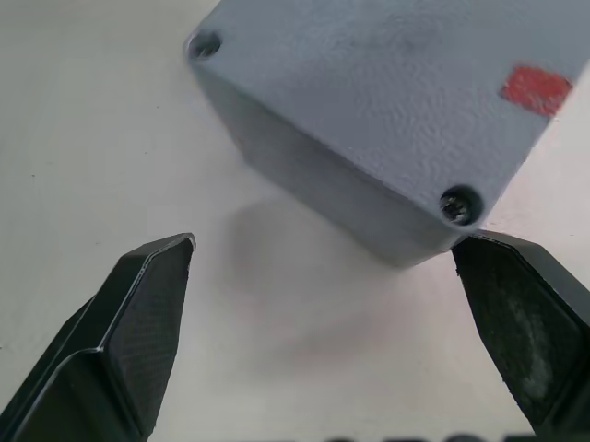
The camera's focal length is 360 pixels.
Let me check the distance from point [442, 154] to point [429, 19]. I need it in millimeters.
around 32 mm
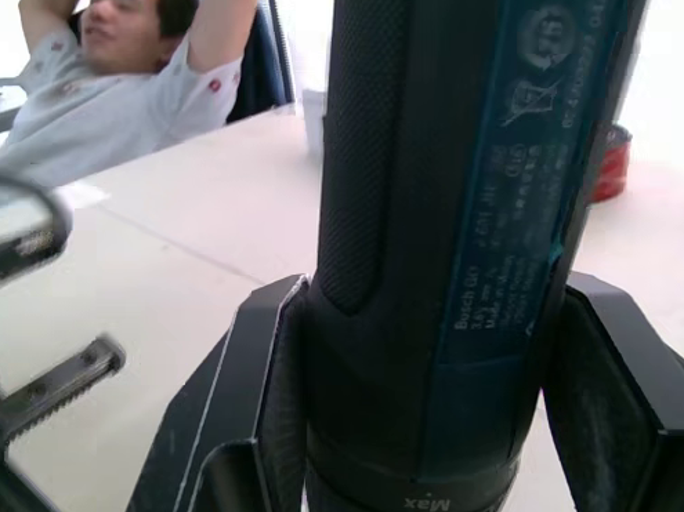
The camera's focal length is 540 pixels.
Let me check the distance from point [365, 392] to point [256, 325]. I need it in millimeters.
around 18 mm
